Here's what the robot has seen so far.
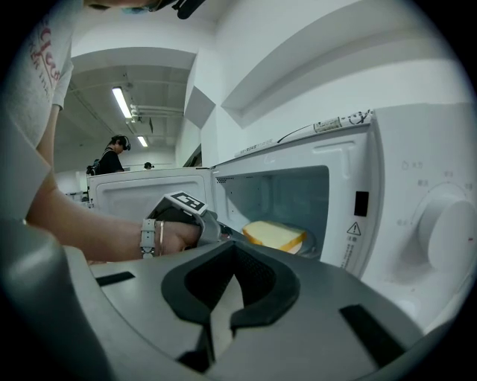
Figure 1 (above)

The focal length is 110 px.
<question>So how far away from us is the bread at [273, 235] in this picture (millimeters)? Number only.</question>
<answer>232</answer>
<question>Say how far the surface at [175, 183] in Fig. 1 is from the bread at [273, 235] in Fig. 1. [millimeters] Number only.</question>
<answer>275</answer>
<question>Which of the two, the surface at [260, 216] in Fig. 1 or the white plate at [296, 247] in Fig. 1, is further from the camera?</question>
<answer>surface at [260, 216] in Fig. 1</answer>
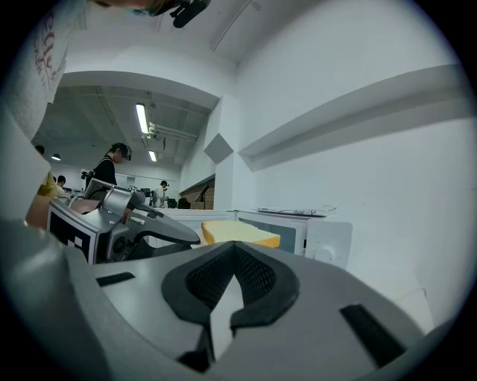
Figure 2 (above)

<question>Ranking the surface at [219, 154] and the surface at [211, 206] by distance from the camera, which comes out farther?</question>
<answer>surface at [211, 206]</answer>
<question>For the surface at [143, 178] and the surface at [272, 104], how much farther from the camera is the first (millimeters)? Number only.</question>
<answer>3866</answer>
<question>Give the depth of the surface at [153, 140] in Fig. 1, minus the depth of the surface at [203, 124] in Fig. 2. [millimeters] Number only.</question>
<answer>1191</answer>
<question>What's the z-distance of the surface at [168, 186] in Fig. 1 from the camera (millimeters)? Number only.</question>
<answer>270</answer>
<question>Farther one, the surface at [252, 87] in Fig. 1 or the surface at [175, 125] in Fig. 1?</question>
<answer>surface at [175, 125] in Fig. 1</answer>
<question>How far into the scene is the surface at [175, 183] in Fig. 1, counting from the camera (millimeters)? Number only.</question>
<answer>277</answer>
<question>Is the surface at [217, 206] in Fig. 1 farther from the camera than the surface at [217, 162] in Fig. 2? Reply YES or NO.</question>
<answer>NO</answer>
